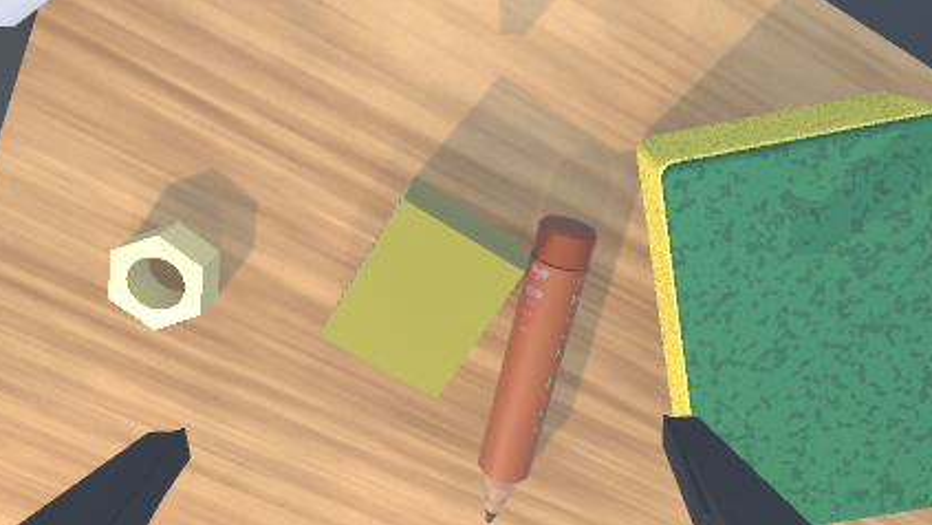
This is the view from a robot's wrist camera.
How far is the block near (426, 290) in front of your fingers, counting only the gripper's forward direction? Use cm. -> 4.4 centimeters
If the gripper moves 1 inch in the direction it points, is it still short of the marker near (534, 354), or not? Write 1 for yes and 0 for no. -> 1
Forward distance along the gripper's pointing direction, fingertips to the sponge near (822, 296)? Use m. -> 0.026 meters
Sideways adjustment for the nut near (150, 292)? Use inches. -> Left by 3.4 inches
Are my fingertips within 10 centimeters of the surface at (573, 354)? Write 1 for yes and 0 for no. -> 1
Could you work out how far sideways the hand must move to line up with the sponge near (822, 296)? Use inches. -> Right by 3.8 inches
